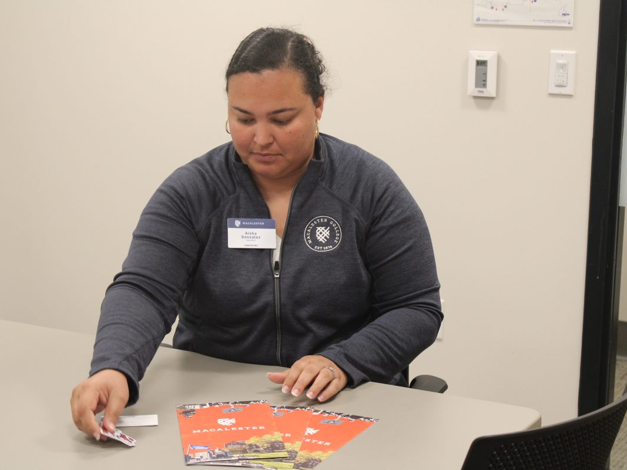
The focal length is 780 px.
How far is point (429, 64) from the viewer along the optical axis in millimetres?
2720

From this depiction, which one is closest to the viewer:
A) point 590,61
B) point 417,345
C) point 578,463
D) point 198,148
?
point 578,463

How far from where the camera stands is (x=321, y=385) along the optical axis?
1.46 metres

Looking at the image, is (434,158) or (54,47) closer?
(434,158)

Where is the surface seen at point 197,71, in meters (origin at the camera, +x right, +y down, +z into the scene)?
(-0.47, -0.66, 3.16)

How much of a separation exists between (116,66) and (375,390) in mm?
2288

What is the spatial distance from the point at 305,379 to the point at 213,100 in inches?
75.1

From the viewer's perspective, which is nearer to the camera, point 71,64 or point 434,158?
point 434,158

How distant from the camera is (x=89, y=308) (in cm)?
363

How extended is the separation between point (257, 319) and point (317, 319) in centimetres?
13

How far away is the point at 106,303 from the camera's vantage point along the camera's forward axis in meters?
1.59

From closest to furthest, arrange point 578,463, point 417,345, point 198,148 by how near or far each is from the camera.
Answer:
point 578,463 → point 417,345 → point 198,148

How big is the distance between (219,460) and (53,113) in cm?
268

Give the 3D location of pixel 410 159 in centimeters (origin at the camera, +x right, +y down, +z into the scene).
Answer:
(35, -27, 281)

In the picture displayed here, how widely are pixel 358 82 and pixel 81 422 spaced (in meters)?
1.86

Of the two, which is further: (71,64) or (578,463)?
(71,64)

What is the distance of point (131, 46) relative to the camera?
3.29 metres

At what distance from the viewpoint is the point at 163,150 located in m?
3.29

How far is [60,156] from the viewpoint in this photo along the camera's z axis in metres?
3.56

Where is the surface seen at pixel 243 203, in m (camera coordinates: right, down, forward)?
(-0.16, -0.07, 1.74)

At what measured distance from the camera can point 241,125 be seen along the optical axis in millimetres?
1666

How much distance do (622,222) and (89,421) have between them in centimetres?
195

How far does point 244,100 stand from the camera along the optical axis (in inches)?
64.5
